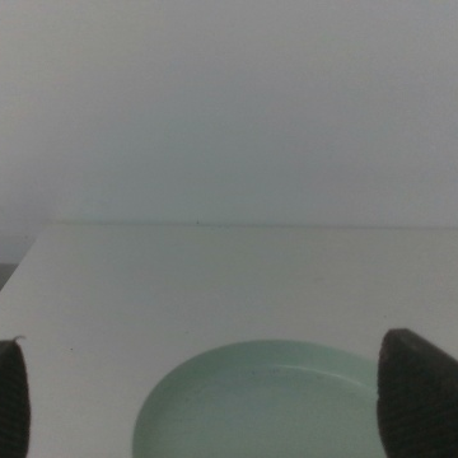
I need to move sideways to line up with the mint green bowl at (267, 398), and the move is 2 inches right.
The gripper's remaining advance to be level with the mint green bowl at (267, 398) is 9 inches.
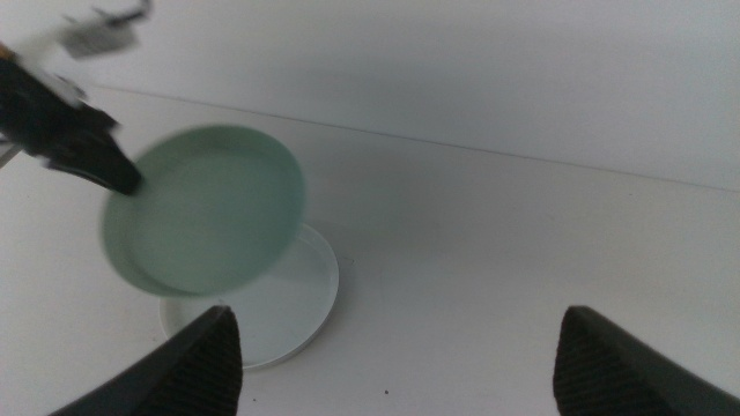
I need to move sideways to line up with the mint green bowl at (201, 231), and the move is 6 inches left.
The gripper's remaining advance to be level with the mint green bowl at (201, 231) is 13 inches.
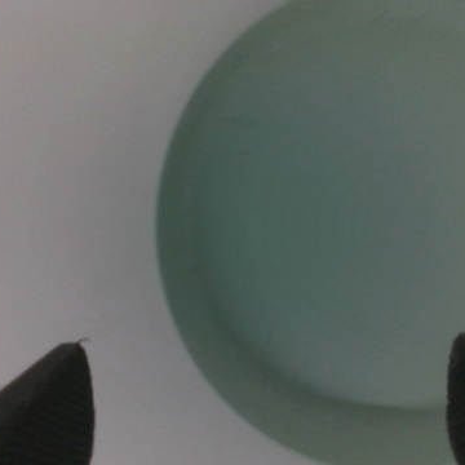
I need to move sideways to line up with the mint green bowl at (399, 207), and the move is 2 inches right.
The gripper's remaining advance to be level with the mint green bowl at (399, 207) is 5 inches.
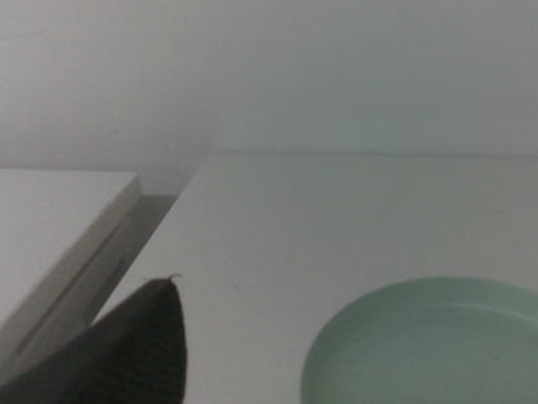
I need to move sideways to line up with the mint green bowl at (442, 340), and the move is 2 inches right.
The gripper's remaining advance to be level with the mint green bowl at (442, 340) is 9 inches.
